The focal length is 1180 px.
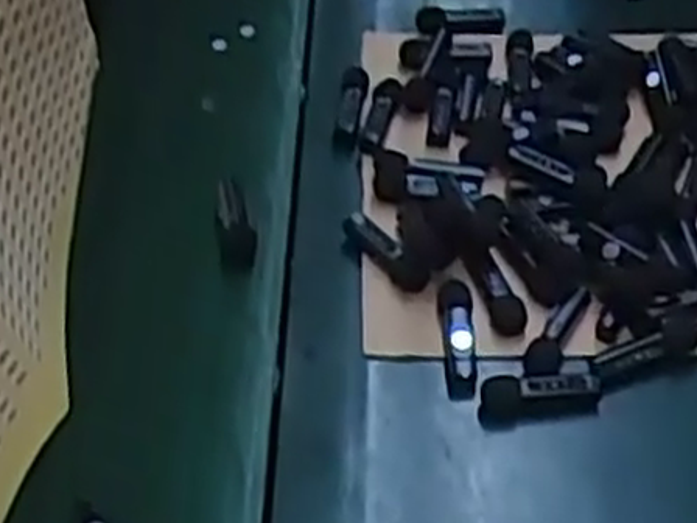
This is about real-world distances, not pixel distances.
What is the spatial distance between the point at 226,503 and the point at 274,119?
31.9 cm

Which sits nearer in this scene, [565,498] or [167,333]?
[565,498]

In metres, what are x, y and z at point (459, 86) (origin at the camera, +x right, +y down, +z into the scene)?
(0.076, -0.119, 0.806)

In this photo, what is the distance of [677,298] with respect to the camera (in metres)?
0.67

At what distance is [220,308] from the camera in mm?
701

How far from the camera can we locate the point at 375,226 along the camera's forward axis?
0.72m

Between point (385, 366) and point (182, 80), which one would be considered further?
point (182, 80)

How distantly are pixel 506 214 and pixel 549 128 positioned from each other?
81mm

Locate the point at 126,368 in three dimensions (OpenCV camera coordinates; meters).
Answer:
(-0.121, 0.058, 0.652)

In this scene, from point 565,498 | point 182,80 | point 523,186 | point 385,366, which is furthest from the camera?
point 182,80

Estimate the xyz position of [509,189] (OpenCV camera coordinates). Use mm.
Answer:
(100, -45, 734)

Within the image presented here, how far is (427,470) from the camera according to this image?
615mm

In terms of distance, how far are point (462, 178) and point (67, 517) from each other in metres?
0.32

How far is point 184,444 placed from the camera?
63.5 centimetres

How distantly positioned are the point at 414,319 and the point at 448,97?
18.6 centimetres

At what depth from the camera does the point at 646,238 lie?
2.298ft

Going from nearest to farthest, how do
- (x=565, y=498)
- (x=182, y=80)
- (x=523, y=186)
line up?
(x=565, y=498)
(x=523, y=186)
(x=182, y=80)

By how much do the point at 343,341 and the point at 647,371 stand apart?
0.17 meters

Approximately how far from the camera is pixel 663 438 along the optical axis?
61.8cm

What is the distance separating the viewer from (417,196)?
73.1 centimetres

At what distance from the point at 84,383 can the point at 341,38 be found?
347 millimetres

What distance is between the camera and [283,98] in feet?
2.83

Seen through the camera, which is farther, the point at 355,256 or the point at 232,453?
the point at 355,256
